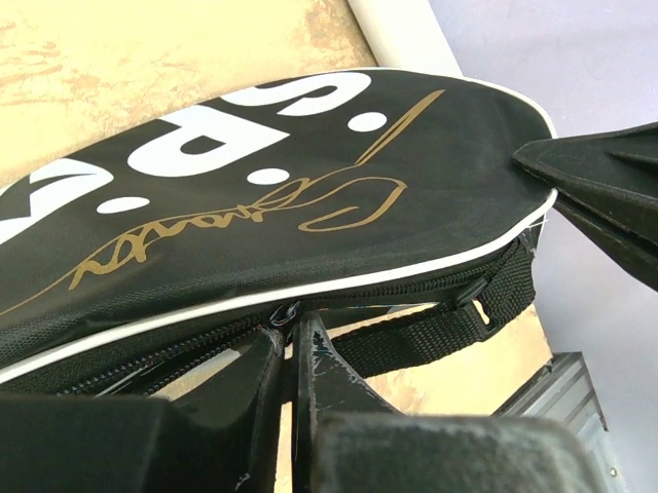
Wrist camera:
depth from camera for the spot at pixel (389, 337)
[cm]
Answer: 15.1cm.
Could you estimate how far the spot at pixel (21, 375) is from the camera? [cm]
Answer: 11.1cm.
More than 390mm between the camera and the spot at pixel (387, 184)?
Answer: No.
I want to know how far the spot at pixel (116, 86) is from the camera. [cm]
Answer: 29.1cm.
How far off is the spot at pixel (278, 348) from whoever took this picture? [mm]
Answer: 110mm.
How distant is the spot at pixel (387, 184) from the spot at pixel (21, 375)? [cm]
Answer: 13.6cm.
